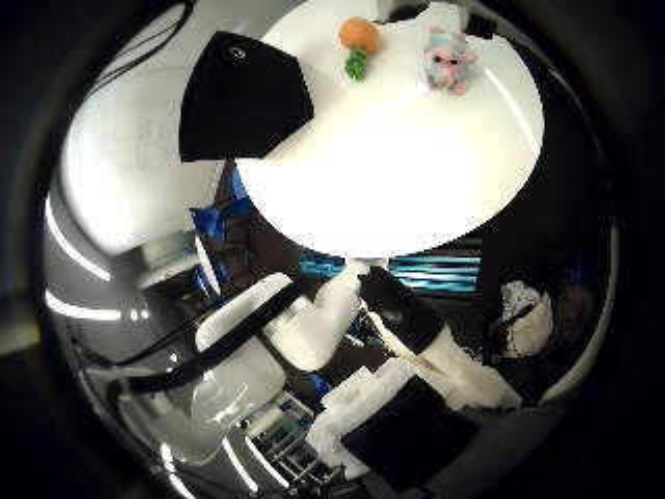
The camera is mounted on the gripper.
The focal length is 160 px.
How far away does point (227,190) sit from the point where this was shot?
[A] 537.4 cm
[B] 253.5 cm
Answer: B
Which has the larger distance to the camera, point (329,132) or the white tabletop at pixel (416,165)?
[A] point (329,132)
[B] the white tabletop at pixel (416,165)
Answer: A
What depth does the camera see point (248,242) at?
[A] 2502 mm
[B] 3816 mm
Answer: A
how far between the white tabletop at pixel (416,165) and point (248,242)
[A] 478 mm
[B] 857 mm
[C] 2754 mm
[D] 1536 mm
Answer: C
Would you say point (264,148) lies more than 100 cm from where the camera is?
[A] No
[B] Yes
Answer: A
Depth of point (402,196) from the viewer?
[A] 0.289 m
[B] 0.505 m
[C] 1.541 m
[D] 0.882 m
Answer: A
